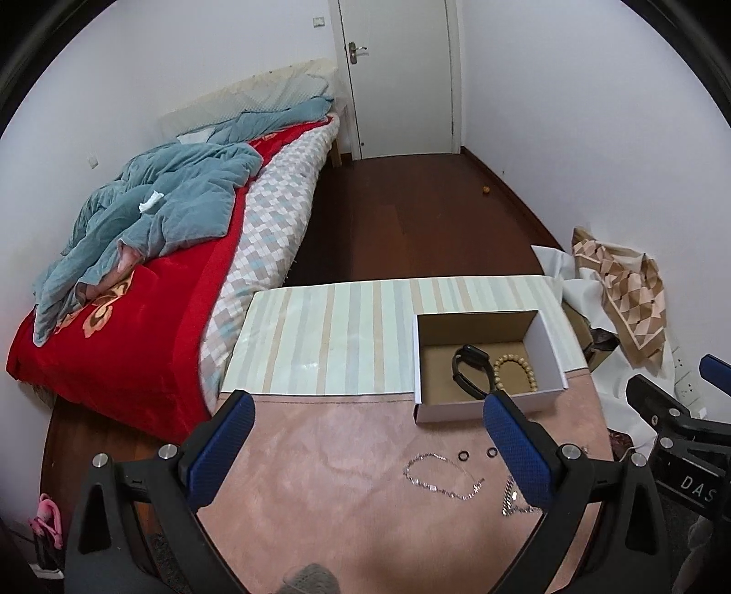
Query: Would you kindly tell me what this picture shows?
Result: It shows a bedroom with an unmade bed and a closed door, and in front a table holding an open box with a black wristband and a beaded bracelet inside, with chains and small rings lying nearby.
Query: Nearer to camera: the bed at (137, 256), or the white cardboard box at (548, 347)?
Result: The white cardboard box.
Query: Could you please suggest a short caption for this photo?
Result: Jewelry and an open box on a table in a bedroom.
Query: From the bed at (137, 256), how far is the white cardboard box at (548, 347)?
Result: Roughly 91.1 cm.
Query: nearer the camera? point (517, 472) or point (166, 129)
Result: Point (517, 472).
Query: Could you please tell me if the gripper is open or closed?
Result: The gripper is open.
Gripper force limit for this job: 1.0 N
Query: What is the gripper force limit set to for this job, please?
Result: 1.0 N
